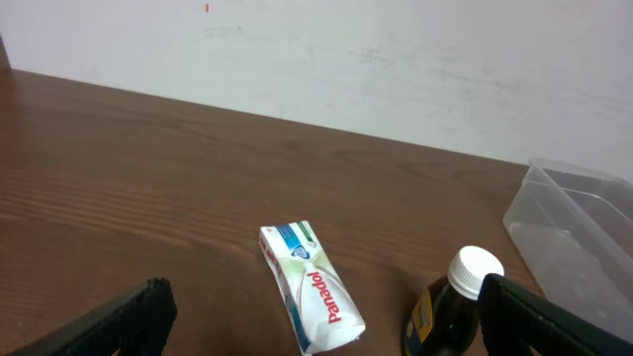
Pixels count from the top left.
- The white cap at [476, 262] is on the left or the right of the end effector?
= right
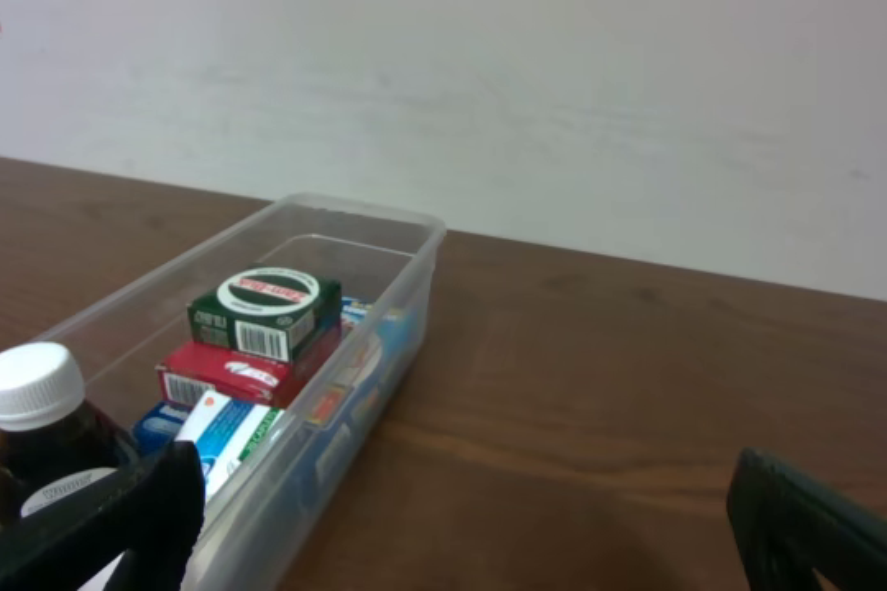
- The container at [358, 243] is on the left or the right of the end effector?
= left
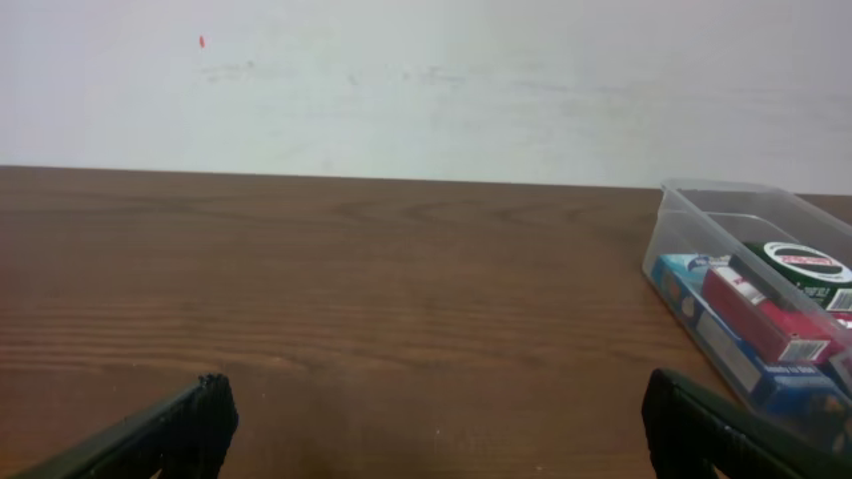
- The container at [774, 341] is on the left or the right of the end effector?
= right
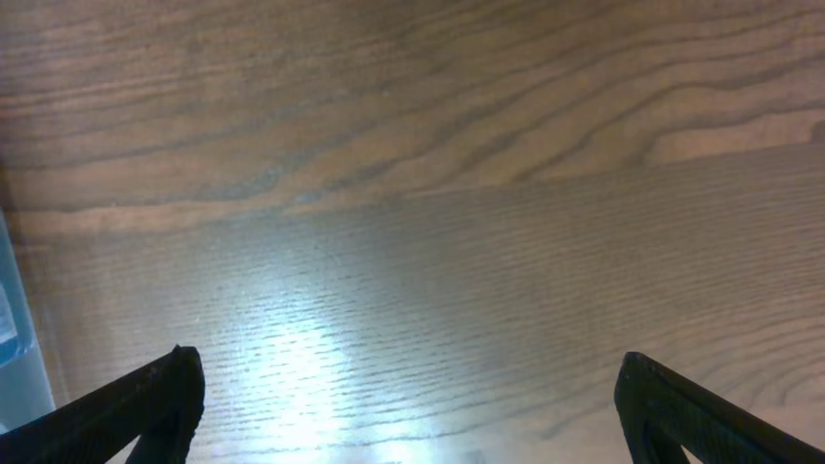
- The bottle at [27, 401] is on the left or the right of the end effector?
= left
